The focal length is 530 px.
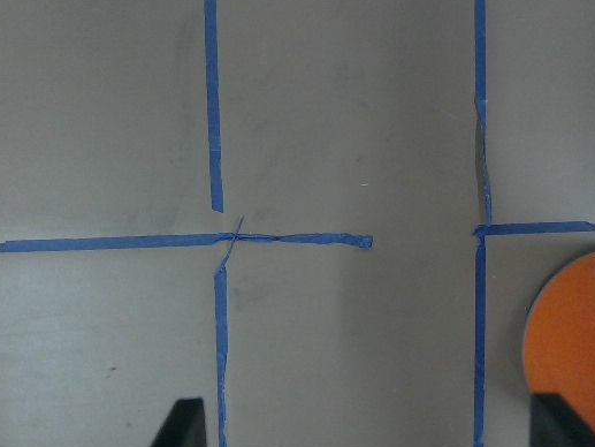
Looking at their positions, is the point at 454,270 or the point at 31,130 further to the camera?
the point at 454,270

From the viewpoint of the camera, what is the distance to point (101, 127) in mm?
449

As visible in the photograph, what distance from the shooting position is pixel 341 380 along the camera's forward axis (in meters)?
0.482

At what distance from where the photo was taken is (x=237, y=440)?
0.479 meters

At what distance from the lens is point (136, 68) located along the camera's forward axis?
447mm

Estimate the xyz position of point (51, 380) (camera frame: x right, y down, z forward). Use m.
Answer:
(-0.207, 0.132, 0.463)

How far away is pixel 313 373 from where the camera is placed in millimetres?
479

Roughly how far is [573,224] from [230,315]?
1.068ft

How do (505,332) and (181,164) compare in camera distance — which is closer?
(181,164)

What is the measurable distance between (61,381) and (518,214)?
426 millimetres

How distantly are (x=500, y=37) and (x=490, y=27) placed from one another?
1.2cm

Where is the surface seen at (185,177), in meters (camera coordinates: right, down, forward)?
(-0.094, -0.039, 0.457)

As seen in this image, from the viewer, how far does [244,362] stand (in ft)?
1.554

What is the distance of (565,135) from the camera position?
18.86 inches

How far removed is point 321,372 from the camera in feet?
1.574

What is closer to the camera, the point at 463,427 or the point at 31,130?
the point at 31,130

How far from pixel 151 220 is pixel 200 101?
0.108 meters

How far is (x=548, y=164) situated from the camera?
480mm

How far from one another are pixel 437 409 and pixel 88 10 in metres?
0.460

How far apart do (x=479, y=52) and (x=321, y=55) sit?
0.142m

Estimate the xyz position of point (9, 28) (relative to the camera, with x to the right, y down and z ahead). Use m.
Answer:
(-0.231, -0.157, 0.438)
